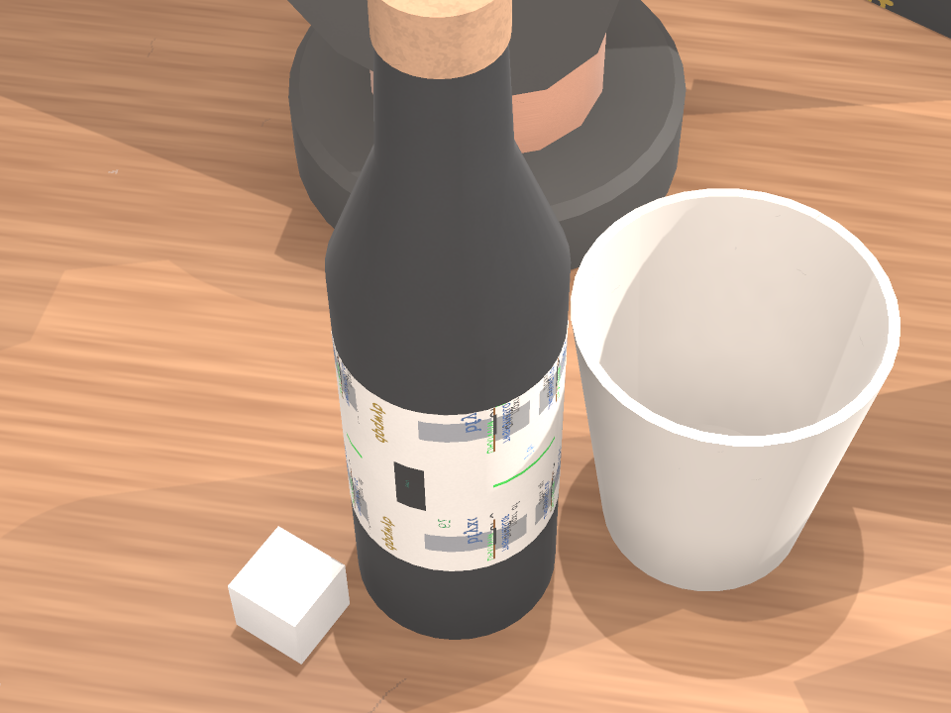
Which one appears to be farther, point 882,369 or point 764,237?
point 764,237

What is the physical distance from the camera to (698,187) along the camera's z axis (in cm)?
64.6

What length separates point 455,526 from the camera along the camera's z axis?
0.489 m

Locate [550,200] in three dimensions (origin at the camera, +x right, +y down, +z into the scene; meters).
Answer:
(0.024, -0.051, 0.596)

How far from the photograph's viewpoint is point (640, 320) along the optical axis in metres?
0.539

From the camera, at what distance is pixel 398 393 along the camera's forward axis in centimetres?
44.5

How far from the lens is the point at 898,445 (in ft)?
1.903

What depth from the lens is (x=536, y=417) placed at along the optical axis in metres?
0.465

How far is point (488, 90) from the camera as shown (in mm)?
387

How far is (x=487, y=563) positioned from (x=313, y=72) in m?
0.208

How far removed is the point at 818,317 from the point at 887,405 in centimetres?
7.5

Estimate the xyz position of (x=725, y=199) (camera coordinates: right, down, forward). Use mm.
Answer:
(70, -44, 515)

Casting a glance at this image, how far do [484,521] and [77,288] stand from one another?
0.201m

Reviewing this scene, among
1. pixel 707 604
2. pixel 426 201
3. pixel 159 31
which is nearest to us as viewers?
pixel 426 201

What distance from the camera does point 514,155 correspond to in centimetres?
41.5

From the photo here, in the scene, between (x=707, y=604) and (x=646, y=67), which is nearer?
(x=707, y=604)

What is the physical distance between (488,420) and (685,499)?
73mm
